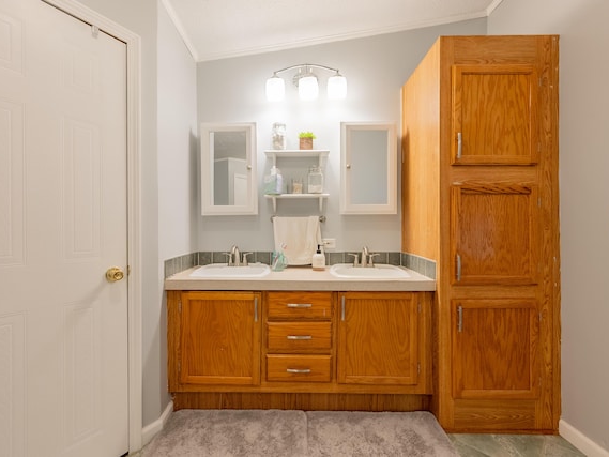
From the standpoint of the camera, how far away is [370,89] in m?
2.61

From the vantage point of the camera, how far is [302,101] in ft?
8.61

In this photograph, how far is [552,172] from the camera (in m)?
1.89

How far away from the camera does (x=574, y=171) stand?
1.80 meters

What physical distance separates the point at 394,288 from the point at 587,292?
920mm

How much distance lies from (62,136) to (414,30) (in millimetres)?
2464

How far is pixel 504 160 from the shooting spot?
1878 millimetres

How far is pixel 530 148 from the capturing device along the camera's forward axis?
1873 mm

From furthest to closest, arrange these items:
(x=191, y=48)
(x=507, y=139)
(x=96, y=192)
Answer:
1. (x=191, y=48)
2. (x=507, y=139)
3. (x=96, y=192)

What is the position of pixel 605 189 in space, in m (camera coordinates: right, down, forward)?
(1.39, -0.18, 1.62)

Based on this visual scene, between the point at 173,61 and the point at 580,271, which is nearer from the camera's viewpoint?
the point at 580,271

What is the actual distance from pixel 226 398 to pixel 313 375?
578 millimetres

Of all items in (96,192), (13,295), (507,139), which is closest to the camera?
(13,295)

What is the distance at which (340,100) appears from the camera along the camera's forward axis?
262 cm

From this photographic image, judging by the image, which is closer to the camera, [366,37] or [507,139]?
[507,139]

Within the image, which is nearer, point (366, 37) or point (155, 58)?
point (155, 58)

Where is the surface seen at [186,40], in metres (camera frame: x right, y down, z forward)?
(-0.82, -1.31, 2.35)

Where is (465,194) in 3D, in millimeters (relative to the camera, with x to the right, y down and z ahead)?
(881, -189, 1899)

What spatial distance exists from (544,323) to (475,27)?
2142mm

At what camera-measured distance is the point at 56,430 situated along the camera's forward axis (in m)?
1.44

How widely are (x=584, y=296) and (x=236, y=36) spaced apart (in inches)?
104

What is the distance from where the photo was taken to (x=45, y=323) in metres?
1.40

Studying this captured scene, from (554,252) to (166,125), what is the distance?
2316 millimetres
